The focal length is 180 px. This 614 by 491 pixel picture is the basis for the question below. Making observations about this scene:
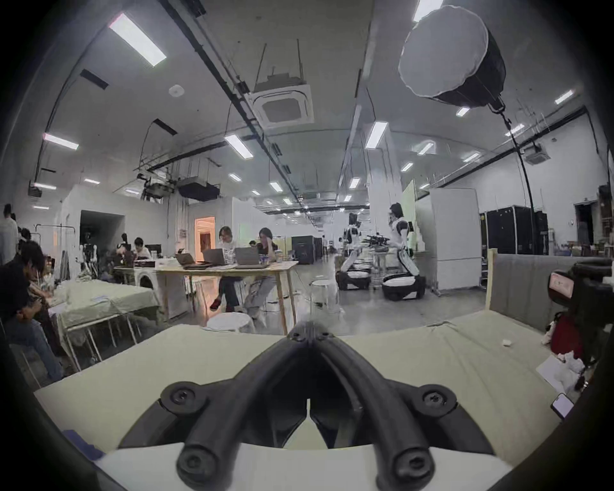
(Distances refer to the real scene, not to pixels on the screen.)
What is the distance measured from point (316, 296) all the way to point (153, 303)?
222.7cm

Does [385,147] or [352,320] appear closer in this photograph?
[352,320]

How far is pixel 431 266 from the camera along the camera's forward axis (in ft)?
8.751

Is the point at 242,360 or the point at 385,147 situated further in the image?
the point at 385,147

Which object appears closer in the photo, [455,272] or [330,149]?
[455,272]

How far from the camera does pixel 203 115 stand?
4.022 meters

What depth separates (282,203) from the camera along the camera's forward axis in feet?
29.595

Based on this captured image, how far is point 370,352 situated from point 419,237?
10.158ft

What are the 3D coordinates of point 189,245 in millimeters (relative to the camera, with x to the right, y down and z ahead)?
(-5039, -28, 6733)

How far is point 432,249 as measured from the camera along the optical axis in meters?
2.663

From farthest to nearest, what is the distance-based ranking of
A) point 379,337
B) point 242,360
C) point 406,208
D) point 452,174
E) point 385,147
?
point 452,174 → point 385,147 → point 406,208 → point 379,337 → point 242,360

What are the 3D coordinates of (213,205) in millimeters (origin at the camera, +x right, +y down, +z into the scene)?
(-3832, -1656, 6674)

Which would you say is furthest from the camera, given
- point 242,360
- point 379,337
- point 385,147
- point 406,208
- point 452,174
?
point 452,174

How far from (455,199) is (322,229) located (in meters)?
6.485

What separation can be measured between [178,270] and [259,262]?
956 mm

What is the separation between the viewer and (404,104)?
12.557 ft

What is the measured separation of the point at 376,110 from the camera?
4.361m

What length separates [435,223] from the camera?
2462 millimetres

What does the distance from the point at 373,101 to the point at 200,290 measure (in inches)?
260.31

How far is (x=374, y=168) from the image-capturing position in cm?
541.5

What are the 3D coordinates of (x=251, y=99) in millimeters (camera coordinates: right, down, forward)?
(-871, -2295, 2154)

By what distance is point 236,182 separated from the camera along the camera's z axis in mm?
8550

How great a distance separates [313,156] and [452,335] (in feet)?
26.405
